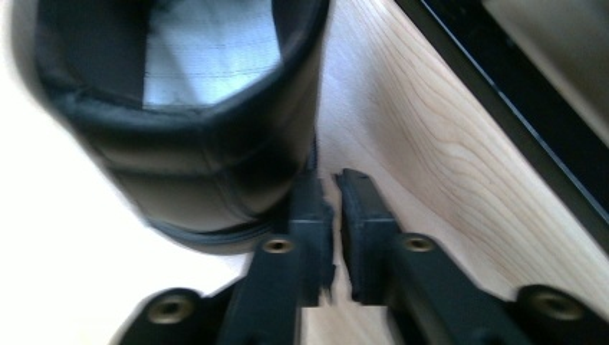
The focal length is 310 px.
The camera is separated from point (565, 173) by 0.15 meters.
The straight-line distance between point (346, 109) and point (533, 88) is 0.10 meters.
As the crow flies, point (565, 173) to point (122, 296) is 0.21 meters.
